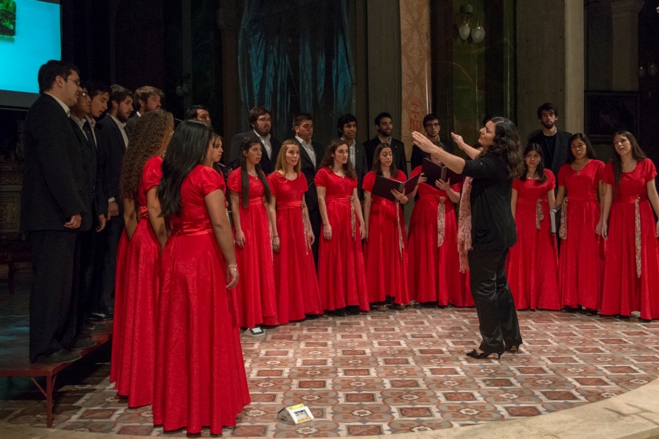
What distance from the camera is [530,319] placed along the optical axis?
18.9ft

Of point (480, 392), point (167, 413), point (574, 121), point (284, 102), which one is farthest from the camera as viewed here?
point (284, 102)

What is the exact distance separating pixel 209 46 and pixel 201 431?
748cm

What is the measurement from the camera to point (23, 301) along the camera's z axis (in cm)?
695

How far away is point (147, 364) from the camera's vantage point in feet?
11.9

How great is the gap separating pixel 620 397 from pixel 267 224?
2.90 meters

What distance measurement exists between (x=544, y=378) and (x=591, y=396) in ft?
1.23

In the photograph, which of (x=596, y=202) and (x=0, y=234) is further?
(x=0, y=234)

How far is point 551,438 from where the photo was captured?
3.09m

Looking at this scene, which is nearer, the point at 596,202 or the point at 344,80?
the point at 596,202

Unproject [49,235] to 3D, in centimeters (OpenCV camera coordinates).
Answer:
(-149, 8, 357)

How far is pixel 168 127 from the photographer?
146 inches

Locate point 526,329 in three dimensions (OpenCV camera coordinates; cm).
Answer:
(157, 88, 537)

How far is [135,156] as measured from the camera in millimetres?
3658

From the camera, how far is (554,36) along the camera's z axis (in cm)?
752

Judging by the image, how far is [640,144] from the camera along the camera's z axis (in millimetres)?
10828

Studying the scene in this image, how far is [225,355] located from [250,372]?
3.57ft

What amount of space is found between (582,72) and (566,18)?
2.09ft

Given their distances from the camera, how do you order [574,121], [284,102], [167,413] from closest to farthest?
[167,413], [574,121], [284,102]

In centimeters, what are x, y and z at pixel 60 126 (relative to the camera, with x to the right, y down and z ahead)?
(-144, -50, 360)

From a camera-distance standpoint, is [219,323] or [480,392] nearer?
[219,323]

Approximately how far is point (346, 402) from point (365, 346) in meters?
1.23

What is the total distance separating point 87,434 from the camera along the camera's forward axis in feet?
10.5
